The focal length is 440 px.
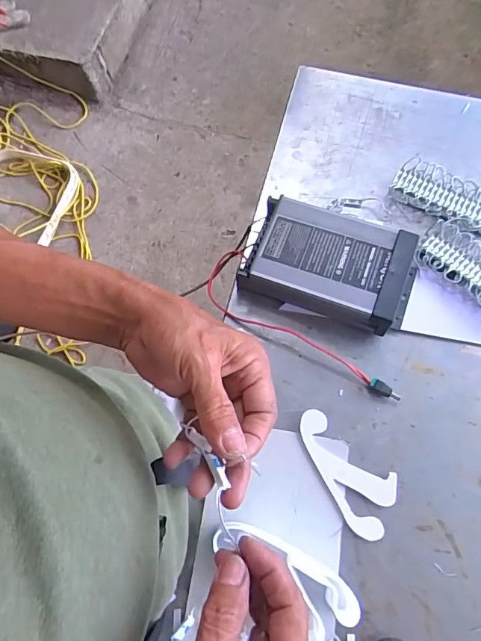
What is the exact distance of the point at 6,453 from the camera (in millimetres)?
228

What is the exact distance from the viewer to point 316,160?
580mm

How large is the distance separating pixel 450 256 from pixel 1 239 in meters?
0.466

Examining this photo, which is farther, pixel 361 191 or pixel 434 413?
pixel 361 191

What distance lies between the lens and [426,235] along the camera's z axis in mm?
534

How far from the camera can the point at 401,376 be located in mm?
488

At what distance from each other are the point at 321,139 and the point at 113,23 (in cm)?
127.4

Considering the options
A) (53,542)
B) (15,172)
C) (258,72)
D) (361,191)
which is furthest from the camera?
(258,72)

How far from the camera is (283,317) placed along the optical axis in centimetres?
52.1

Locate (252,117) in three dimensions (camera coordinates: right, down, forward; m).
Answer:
(0.044, -0.732, 1.581)

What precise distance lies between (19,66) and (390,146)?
1452 mm

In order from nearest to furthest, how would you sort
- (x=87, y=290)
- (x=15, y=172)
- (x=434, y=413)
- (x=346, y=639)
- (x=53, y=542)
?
(x=53, y=542), (x=87, y=290), (x=346, y=639), (x=434, y=413), (x=15, y=172)

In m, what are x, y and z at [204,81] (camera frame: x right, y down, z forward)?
(-0.133, -0.878, 1.612)

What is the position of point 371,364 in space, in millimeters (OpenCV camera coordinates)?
(147, 50, 492)

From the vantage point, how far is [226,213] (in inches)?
56.08

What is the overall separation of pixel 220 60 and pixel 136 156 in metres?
0.518

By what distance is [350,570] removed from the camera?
426mm

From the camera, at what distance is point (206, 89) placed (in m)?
1.612

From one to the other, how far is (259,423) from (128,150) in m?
1.450

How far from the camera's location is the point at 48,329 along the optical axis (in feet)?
1.081

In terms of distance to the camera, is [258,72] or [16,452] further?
[258,72]

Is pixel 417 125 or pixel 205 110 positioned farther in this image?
pixel 205 110

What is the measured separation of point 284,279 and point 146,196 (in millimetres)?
1113
